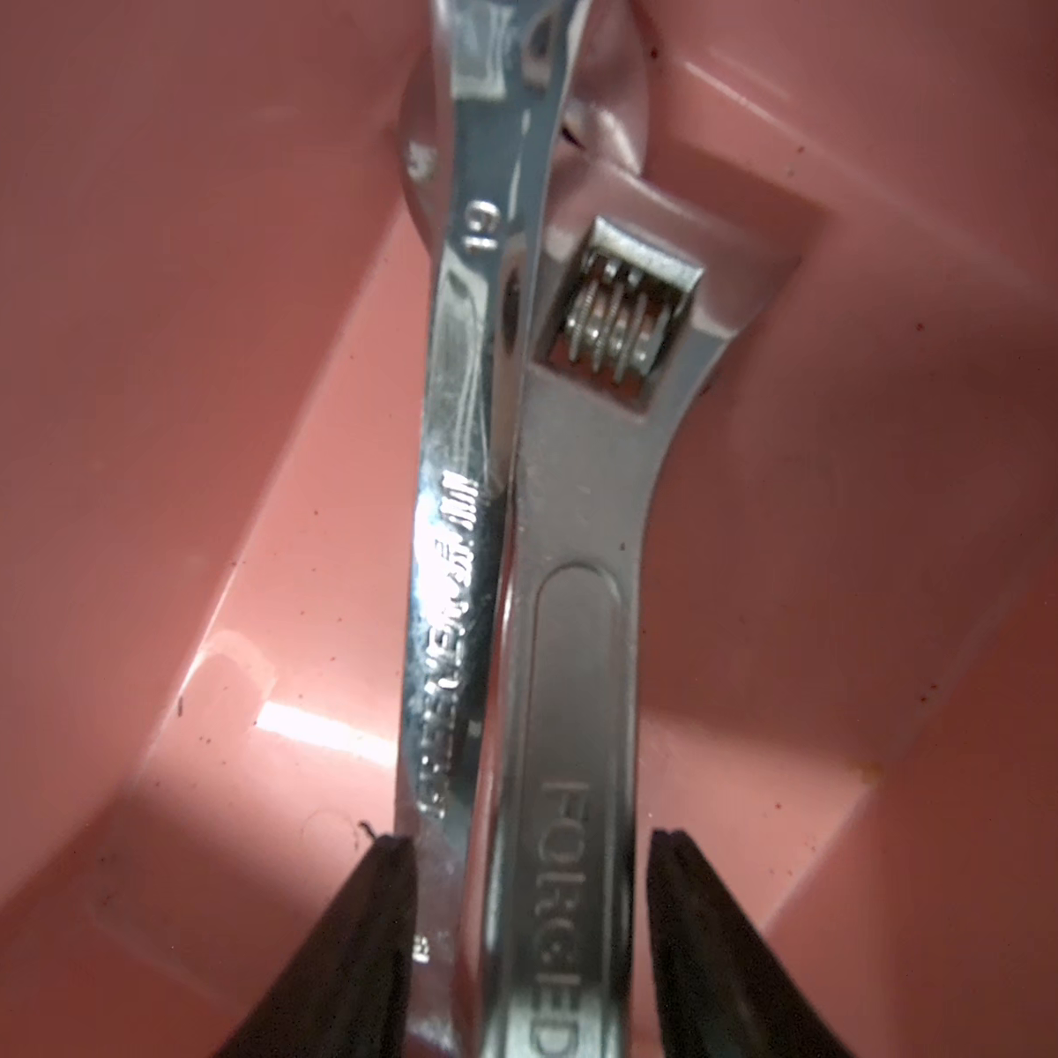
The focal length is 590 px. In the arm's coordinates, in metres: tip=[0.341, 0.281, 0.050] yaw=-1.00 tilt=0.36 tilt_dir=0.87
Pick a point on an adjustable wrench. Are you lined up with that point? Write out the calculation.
Adjustable wrench: pixel (581, 686)
Where the gripper would land: (539, 864)
Error right in the image ≈ 0.006 m
Error up in the image ≈ 0.030 m
Image right, in the arm's axes = (cos(yaw), sin(yaw)) = (cos(-1.00), sin(-1.00)) = (0.540, -0.841)
Image up, in the arm's axes = (-sin(yaw), cos(yaw)) = (0.841, 0.540)
Move = error right * image right + error up * image up = 0.006 * (0.540, -0.841) + 0.030 * (0.841, 0.540) = (0.028, 0.011) m
New position = tip + move = (0.341, 0.281) + (0.028, 0.011) = (0.369, 0.292) m
Length of the move = sqrt(0.028^2 + 0.011^2) = 0.030 m
Lined up (within 0.02 m)? 0.030 >= 0.02, so no
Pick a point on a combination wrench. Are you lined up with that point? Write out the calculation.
Combination wrench: pixel (461, 513)
Where the gripper would land: (539, 864)
Error right in the image ≈ -0.011 m
Error up in the image ≈ 0.053 m
Image right, in the arm's axes = (cos(yaw), sin(yaw)) = (cos(-1.00), sin(-1.00)) = (0.540, -0.841)
Image up, in the arm's axes = (-sin(yaw), cos(yaw)) = (0.841, 0.540)
Move = error right * image right + error up * image up = -0.011 * (0.540, -0.841) + 0.053 * (0.841, 0.540) = (0.039, 0.038) m
New position = tip + move = (0.341, 0.281) + (0.039, 0.038) = (0.380, 0.319) m
Length of the move = sqrt(0.039^2 + 0.038^2) = 0.054 m
Lined up (within 0.02 m)? 0.054 >= 0.02, so no
